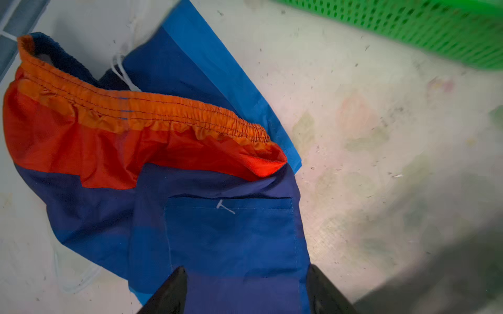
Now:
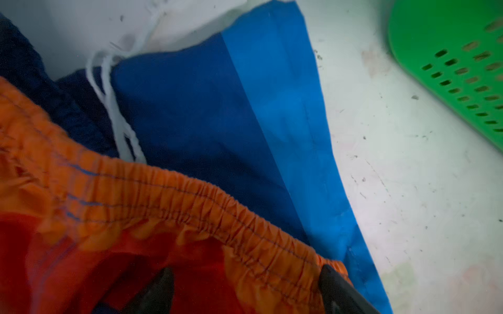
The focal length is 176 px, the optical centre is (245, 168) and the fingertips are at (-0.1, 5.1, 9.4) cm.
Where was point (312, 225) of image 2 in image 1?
[245, 114]
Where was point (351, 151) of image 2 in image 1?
[255, 60]
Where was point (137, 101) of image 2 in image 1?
[138, 75]
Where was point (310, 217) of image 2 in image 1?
[242, 109]
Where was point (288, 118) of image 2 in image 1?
[211, 59]
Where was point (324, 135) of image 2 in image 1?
[232, 60]
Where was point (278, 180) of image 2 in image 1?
[218, 94]
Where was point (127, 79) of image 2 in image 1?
[130, 65]
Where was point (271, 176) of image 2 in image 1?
[214, 92]
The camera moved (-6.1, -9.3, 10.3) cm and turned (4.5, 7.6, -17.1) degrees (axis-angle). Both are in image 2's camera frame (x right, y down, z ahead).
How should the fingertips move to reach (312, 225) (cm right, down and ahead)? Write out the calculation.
Same point in image 1: (245, 114)
Lens distortion: small, but non-square pixels can throw off triangulation
Depth by eye ≈ 12.4 cm
Right of the camera ≈ 4.7 cm
Down from the camera ≈ 3.8 cm
From the fingertips = (right, down, depth) - fingertips = (4.7, 3.8, 12.4) - (-0.1, 5.1, 9.4) = (4.8, -1.3, 3.0) cm
Would the fingertips close on that exact spot? no
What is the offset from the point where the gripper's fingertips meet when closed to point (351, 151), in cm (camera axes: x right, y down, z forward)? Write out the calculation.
Same point in image 1: (255, 60)
Lens distortion: small
With the camera's turn undone = (255, 60) rotated by (-4.5, -7.6, 17.1) degrees = (260, 83)
Shift in x = 260 - 351 = -91 px
Pixels from centre = 260 - 245 = 15 px
Depth = (focal length × move right - pixels from centre × move ahead) / shift = (176 × (-6.1) - 15 × 10.3) / (-91) = (-1073.6 - 154.5) / (-91) = -1228.1 / (-91) = 13.5 cm
Right of the camera = (x - centre x) × depth / focal length = (351 - 245) × 13.5 / 176 = 8.1 cm
Down from the camera = (y - centre y) × depth / focal length = (151 - 168) × 13.5 / 176 = -1.3 cm
From the fingertips = (right, down, depth) - fingertips = (8.1, -1.3, 13.5) - (-0.1, 5.1, 9.4) = (8.2, -6.4, 4.1) cm
Would the fingertips close on that exact spot? no
